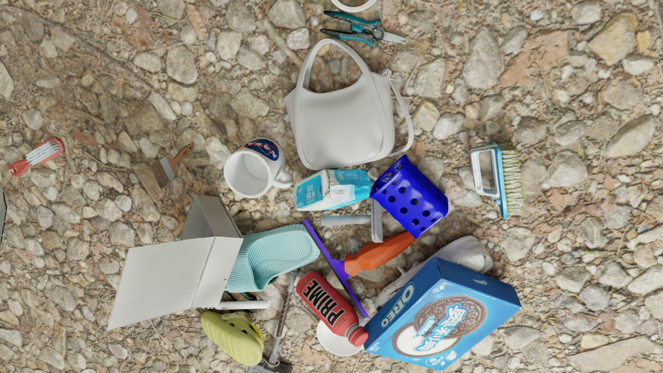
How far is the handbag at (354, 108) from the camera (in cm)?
83.1
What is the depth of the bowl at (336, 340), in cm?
100.7
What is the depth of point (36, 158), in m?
1.025
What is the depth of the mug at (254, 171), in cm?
89.1
